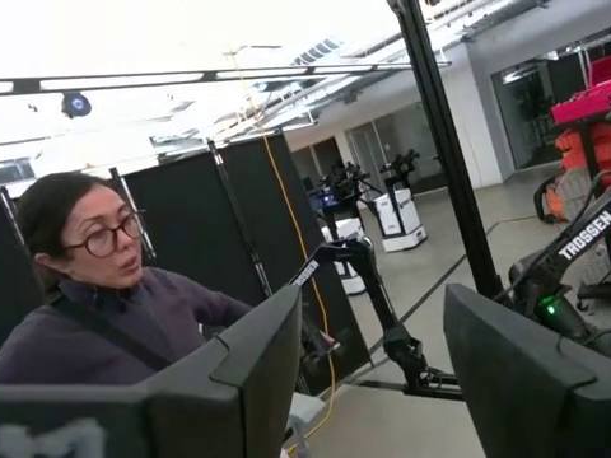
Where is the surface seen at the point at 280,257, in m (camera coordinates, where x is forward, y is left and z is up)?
(2.658, 0.155, -0.184)

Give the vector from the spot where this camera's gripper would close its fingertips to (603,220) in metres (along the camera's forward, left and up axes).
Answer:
(0.481, -0.434, 0.032)

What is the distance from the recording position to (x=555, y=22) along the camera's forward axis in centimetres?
455.9

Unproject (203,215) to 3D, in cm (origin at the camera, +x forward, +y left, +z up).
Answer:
(240.6, 58.4, 7.6)

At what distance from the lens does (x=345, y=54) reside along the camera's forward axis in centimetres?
508.3

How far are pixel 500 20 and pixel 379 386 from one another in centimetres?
495.8

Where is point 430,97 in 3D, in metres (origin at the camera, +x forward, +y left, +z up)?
(0.731, -0.228, 0.239)

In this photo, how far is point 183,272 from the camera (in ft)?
7.606

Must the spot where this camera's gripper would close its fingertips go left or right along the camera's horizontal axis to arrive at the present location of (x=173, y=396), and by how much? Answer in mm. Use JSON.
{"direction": "left", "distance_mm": 30}

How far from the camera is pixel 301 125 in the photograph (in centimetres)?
580.4

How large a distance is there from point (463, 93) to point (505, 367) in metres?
6.385

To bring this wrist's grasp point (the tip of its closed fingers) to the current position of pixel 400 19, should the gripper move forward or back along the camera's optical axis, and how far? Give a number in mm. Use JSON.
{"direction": "forward", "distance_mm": 616}

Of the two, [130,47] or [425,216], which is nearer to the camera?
[130,47]

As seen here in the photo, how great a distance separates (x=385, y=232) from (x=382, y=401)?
3478 millimetres

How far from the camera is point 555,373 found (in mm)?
59

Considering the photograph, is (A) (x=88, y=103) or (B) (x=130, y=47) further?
(A) (x=88, y=103)

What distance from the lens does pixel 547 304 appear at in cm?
63.5

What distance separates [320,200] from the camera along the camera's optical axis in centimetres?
431.4

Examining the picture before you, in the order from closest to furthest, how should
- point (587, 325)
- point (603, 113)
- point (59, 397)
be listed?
point (59, 397), point (587, 325), point (603, 113)

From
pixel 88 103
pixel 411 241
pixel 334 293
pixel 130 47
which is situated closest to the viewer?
pixel 334 293

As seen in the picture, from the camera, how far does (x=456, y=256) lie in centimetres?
456.9

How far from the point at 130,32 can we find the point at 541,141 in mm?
5011

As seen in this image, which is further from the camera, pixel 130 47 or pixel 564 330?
pixel 130 47

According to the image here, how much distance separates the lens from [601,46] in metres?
3.744

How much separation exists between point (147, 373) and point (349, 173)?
408.4 centimetres

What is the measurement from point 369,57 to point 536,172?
2.822 m

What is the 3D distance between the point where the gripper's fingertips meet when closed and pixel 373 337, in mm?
3390
